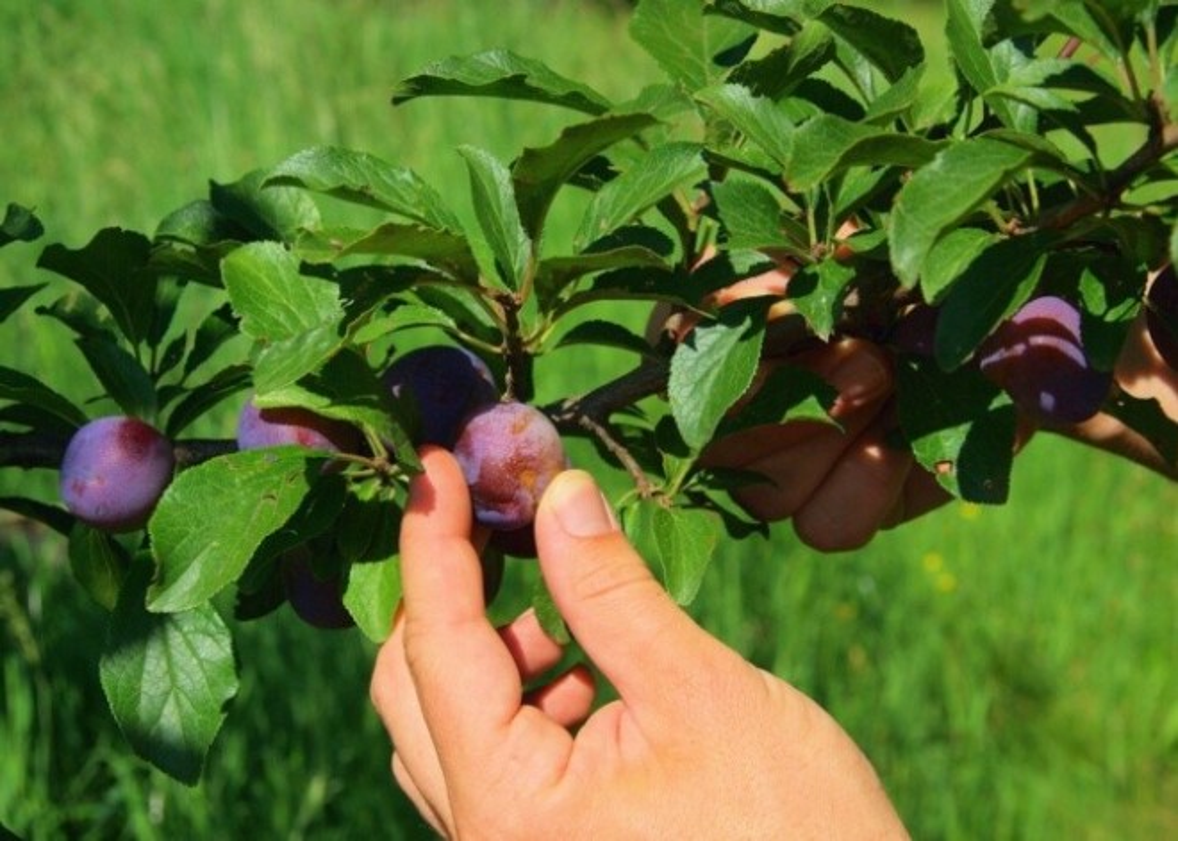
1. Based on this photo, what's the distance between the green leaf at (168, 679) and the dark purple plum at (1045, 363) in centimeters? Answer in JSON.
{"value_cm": 26.8}
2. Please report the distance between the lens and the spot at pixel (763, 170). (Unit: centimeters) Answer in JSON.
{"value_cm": 62.5}
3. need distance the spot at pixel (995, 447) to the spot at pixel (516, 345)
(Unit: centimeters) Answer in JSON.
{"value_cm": 14.1}
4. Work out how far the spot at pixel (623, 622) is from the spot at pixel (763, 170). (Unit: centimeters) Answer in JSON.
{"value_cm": 13.9}
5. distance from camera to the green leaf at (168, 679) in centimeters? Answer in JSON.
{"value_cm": 65.3}
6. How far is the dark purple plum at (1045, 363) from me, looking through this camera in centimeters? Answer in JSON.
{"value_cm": 64.9}
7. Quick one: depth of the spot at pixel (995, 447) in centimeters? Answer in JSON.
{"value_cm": 64.5}
